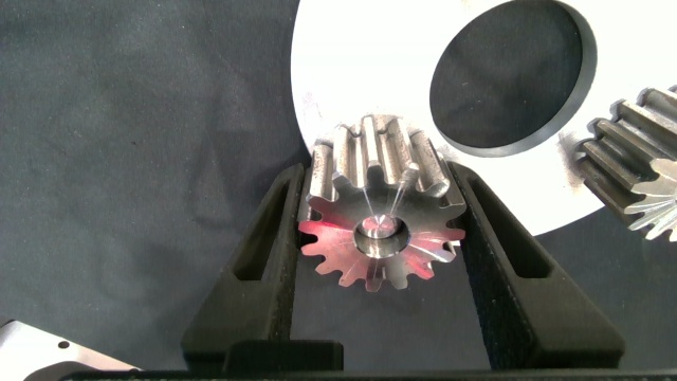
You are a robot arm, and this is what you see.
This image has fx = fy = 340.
How far off is pixel (251, 83) from whoever took this picture?
(A) 0.060 metres
(B) 0.116 metres
(C) 0.224 metres
(D) 0.031 metres
(B) 0.116 metres
How far off is pixel (435, 227) from whoever took this picture?
(A) 0.099 metres
(B) 0.353 metres
(C) 0.187 metres
(A) 0.099 metres
Is the long-toothed steel gear at (382, 216) out past 0.3 metres from the camera?
(A) Yes
(B) No
(B) No
How far does the camera sit from the white disc at (349, 64)?
(A) 0.060 metres
(B) 0.034 metres
(C) 0.106 metres
(C) 0.106 metres
how far the long-toothed steel gear at (382, 216) from the white disc at (349, 64)
(A) 0.048 metres
(B) 0.182 metres
(C) 0.093 metres
(D) 0.025 metres
(A) 0.048 metres
Estimate how far from the lens pixel (242, 116) is.
(A) 0.057 metres
(B) 0.123 metres
(B) 0.123 metres
I'm trying to tell which is farther from the camera, pixel (367, 121) or pixel (361, 330).
(A) pixel (361, 330)
(B) pixel (367, 121)
(A) pixel (361, 330)
How far is pixel (335, 56) away from pixel (630, 111)?
(A) 0.066 metres
(B) 0.093 metres
(B) 0.093 metres
